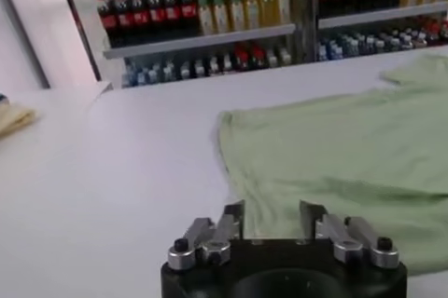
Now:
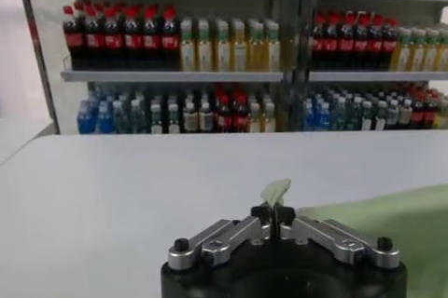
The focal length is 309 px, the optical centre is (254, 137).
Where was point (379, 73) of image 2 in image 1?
[389, 10]
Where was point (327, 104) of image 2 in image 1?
[340, 49]
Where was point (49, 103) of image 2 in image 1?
[98, 78]
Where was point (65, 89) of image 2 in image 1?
[108, 66]
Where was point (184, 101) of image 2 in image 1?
[209, 64]
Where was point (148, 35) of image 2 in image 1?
[170, 7]
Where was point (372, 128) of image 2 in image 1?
hidden
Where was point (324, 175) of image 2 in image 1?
[309, 90]
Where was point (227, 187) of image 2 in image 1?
[238, 104]
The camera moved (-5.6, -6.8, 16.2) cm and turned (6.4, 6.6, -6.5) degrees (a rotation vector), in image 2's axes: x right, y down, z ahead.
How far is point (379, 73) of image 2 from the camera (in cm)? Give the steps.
In image 1: (389, 10)
Lens distortion: small
Corrected for the turn = (389, 10) rotated by (-6.4, -6.6, 6.5) degrees = (355, 66)
Parallax in x = 355 - 379 = -24 px
Pixels from centre = 355 - 254 = 101 px
Depth = (focal length × move right - pixels from centre × move ahead) / parallax = (309 × (-5.6) - 101 × 16.2) / (-24) = (-1730.4 - 1636.2) / (-24) = -3366.6 / (-24) = 140.3 cm
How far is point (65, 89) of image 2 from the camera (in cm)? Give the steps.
In image 1: (108, 66)
Lens distortion: small
Corrected for the turn = (108, 66) rotated by (-6.4, -6.6, 6.5) degrees = (73, 80)
Parallax in y = 80 - 89 = -9 px, too small to triangulate
Depth by eye ≈ 147.7 cm
